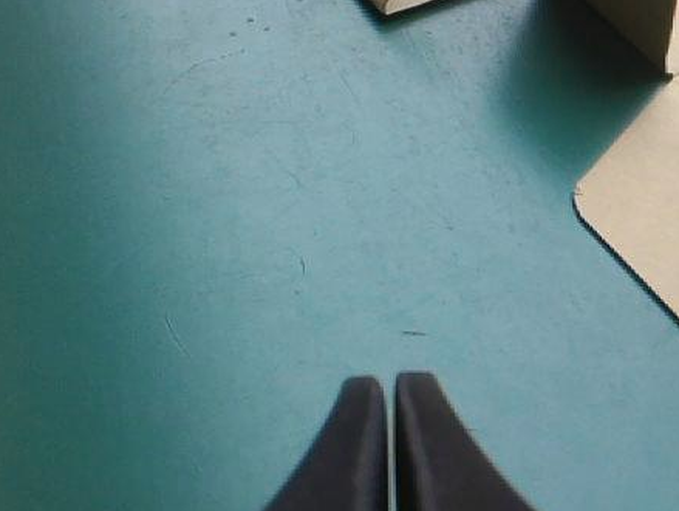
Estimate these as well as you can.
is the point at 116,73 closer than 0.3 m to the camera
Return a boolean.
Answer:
False
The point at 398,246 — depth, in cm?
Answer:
That's 30.7 cm.
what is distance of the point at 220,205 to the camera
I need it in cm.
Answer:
Estimated at 31.7 cm.
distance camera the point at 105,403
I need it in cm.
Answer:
Depth: 26.9 cm.
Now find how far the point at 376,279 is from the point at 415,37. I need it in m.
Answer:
Best guess: 0.145 m.
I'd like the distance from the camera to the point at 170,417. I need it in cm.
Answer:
Approximately 26.6 cm.
